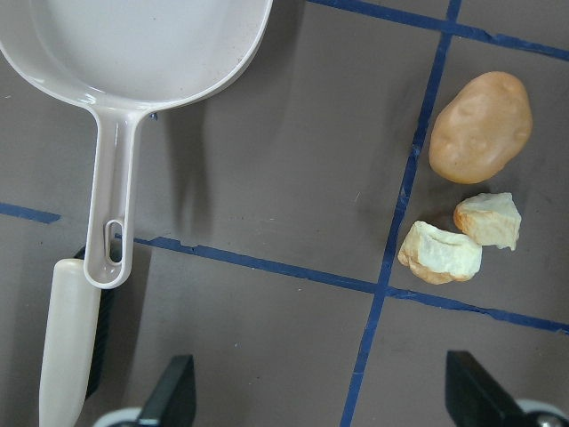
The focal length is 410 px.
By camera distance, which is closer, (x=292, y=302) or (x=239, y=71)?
(x=239, y=71)

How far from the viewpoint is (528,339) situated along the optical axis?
39.0 cm

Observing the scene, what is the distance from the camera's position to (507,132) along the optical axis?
30.8 centimetres

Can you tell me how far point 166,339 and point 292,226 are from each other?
160mm

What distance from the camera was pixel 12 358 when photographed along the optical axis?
39.0 cm

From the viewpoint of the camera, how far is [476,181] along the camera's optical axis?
0.329m

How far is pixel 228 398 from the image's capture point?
39.9 centimetres

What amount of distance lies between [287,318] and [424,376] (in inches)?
5.66

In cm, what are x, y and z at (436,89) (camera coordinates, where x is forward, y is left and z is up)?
(35.7, -13.0, 10.9)

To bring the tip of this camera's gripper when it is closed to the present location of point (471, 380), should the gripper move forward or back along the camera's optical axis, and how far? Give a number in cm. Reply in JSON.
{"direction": "back", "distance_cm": 3.8}

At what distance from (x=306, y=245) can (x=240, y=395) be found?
16.1 centimetres

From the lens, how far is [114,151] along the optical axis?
0.290 m

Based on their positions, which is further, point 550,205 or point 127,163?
point 550,205

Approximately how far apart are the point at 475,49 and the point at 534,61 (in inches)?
2.09

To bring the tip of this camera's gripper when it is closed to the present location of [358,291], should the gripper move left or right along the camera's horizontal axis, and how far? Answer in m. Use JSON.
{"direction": "right", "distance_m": 0.056}

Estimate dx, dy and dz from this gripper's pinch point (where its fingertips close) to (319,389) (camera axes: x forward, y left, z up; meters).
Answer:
(0.237, -0.021, -0.110)

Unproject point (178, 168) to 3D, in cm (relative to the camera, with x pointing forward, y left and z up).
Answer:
(36.8, 9.5, 4.1)

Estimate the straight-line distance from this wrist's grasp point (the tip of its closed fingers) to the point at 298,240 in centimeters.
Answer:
21.9

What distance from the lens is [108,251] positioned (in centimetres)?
29.3

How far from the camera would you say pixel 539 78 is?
35.5 cm

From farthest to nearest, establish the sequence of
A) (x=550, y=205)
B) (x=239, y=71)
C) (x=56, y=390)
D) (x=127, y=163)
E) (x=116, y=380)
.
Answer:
(x=116, y=380) > (x=550, y=205) > (x=56, y=390) > (x=239, y=71) > (x=127, y=163)

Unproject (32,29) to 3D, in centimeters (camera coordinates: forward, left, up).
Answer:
(34.5, 21.3, 15.6)

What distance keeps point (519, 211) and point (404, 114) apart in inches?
5.43

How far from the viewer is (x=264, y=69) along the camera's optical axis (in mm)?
356

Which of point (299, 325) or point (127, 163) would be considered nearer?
point (127, 163)

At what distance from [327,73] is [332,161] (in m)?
0.075

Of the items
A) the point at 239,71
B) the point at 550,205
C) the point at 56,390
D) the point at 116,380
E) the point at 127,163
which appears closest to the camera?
the point at 127,163
